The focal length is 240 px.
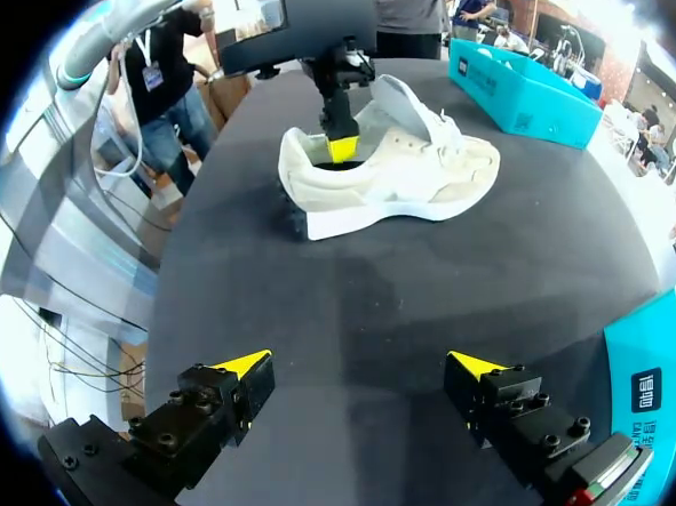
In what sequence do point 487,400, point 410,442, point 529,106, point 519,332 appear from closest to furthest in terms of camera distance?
point 487,400
point 410,442
point 519,332
point 529,106

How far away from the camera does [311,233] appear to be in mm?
285

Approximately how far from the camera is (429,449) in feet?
0.51

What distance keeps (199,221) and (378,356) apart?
13.41 inches

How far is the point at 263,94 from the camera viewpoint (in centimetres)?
61.2

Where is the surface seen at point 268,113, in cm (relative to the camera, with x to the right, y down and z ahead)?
(-18.1, -35.1, 51.4)

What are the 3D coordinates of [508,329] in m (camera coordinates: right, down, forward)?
(0.179, 0.079, 0.198)

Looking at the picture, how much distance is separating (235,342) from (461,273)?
0.873 feet

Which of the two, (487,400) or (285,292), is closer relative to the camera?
(487,400)

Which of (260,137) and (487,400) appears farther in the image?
(260,137)

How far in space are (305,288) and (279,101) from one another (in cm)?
55.3

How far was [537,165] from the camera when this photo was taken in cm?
31.2

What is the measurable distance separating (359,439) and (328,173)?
25.7 cm

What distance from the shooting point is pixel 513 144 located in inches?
13.62

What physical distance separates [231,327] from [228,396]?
211 mm

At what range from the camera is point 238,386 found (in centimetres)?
7.1

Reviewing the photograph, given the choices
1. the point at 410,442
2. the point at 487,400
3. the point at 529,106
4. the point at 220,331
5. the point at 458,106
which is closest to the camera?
the point at 487,400

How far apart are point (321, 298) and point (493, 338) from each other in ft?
0.62

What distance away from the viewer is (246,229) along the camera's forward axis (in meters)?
0.32

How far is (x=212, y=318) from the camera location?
0.26 meters

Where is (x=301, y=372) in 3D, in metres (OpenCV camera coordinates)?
(-0.038, 0.118, 0.216)

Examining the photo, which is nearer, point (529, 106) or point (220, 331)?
point (220, 331)

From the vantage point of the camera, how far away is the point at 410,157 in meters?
0.23
